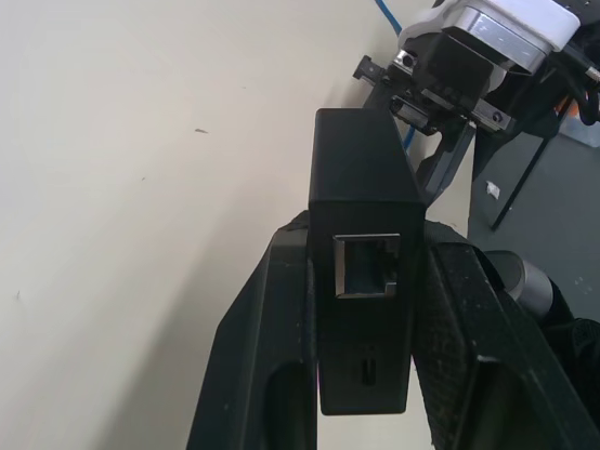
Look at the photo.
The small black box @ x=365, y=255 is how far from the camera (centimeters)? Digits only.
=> 7.6
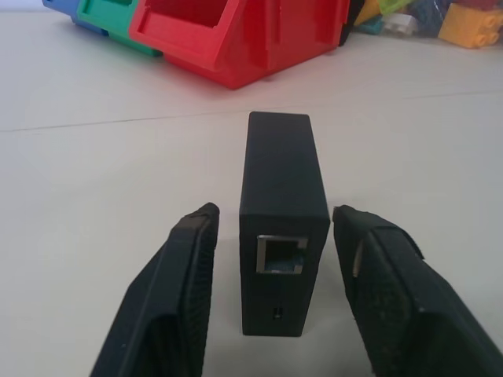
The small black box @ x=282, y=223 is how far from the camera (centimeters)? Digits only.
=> 7.9
